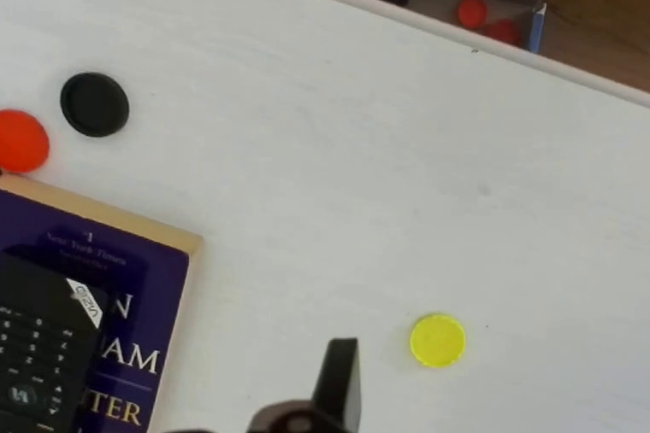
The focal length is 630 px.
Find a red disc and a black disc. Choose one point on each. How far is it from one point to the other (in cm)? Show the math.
Red disc: pixel (14, 140), depth ≈ 32.2 cm
Black disc: pixel (94, 104), depth ≈ 31.7 cm
Offset in the image plane ≈ 4.7 cm
Depth offset = 32.2 - 31.7 = 0.5 cm
Straight-line distance = √(offset in the image plane² + depth offset²) = √(4.7² + 0.5²) = 4.7 cm
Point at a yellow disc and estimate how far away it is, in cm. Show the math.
Pixel: (437, 340)
Edge pixels: (408, 340), (465, 340)
Apparent span = 465 - 408 = 57 px
Physical span ≈ 3.3 cm
Depth = focal length × physical span / apparent span = 630 × 3.3 / 57 = 36.5 cm
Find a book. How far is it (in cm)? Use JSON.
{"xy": [145, 312], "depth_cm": 32.7}
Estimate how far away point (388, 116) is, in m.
0.322
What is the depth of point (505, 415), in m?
0.375
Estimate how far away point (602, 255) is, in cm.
34.4
